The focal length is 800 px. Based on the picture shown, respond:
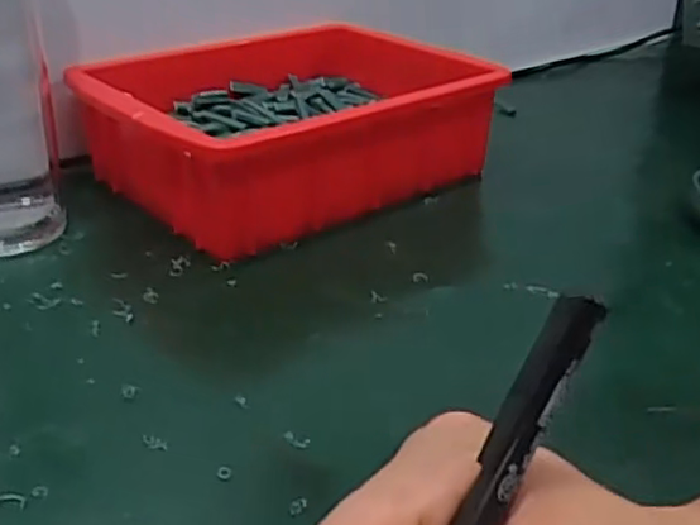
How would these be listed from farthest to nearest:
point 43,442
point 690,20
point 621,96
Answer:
point 621,96
point 690,20
point 43,442

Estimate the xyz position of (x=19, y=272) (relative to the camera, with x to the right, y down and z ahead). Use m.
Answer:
(-0.173, 0.005, 0.411)

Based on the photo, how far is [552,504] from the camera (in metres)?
0.18

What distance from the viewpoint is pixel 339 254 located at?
1.458 ft

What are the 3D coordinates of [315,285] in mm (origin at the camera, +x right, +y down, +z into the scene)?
(-18, 12, 417)

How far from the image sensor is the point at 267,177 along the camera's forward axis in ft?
1.41

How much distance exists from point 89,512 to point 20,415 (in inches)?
2.52

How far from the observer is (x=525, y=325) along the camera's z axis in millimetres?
390

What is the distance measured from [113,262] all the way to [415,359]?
0.17m

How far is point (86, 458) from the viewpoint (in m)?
0.29

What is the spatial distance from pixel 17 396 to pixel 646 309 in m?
0.30

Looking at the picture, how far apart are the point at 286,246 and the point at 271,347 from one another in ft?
0.30

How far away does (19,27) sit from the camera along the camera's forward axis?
408 millimetres

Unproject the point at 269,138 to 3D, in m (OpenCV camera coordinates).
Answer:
(-0.040, -0.062, 0.399)

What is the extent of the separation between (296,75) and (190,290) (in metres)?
0.26

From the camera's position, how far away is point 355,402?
0.33m

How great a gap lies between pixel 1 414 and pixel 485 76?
0.35 metres

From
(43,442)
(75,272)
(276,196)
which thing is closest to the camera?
(43,442)

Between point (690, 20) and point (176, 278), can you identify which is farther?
point (690, 20)

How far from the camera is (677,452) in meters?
0.32

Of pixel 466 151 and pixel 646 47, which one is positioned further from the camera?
pixel 646 47

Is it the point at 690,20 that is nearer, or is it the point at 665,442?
the point at 665,442

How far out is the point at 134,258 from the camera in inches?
16.83
